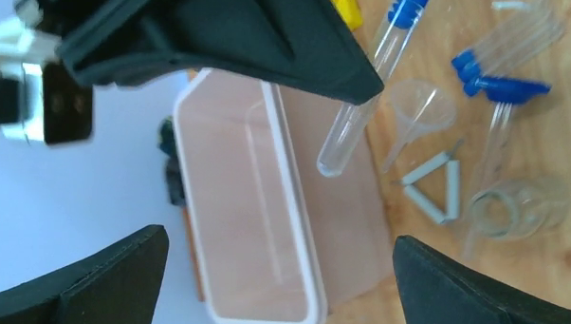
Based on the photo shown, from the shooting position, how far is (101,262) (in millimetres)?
103

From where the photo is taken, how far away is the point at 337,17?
0.516 feet

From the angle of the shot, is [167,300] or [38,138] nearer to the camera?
[38,138]

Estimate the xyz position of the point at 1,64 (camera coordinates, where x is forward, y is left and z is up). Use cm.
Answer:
(17.7, 12.3, 4.2)

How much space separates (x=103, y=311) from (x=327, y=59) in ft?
0.38

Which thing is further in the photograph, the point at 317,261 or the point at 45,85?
the point at 317,261

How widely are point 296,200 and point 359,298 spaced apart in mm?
211

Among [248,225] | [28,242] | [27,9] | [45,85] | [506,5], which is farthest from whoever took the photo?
[28,242]

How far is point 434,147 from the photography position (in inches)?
15.81

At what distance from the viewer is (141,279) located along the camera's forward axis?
0.400 feet

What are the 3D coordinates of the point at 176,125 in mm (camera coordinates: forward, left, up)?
(525, 139, 45)

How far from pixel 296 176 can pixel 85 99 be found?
0.610 ft

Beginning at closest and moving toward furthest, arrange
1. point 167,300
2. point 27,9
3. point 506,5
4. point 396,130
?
1. point 27,9
2. point 506,5
3. point 396,130
4. point 167,300

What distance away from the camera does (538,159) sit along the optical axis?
32.9cm

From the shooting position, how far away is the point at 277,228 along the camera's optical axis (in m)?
0.56

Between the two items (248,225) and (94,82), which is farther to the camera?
(248,225)

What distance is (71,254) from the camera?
26.34 inches

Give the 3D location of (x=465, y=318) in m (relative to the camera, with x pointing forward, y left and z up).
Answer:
(0.090, -0.040, -0.035)

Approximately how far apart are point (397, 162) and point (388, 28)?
29.0 centimetres

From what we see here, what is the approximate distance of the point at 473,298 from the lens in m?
0.09

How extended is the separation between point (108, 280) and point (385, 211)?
1.268 feet

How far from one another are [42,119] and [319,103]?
275 millimetres

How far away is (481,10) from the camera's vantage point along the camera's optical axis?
0.36 m
